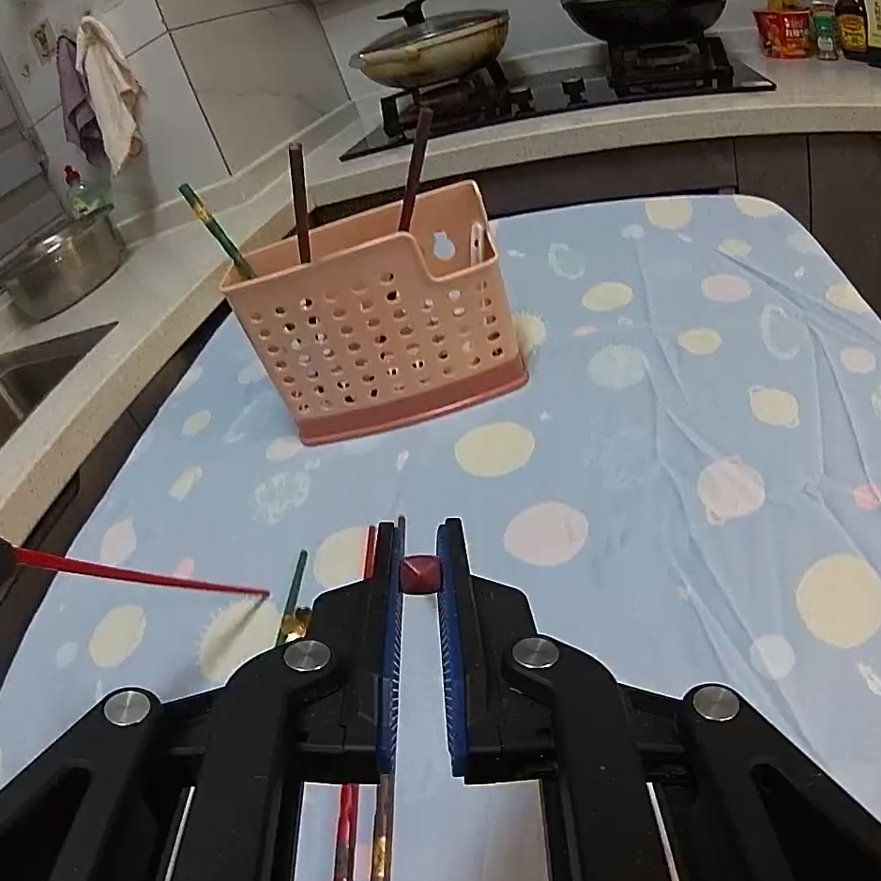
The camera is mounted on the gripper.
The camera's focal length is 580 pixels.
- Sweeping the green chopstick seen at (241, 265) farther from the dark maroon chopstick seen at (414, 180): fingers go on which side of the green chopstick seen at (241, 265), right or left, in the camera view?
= right
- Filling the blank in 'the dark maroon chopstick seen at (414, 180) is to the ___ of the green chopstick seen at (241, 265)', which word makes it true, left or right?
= right
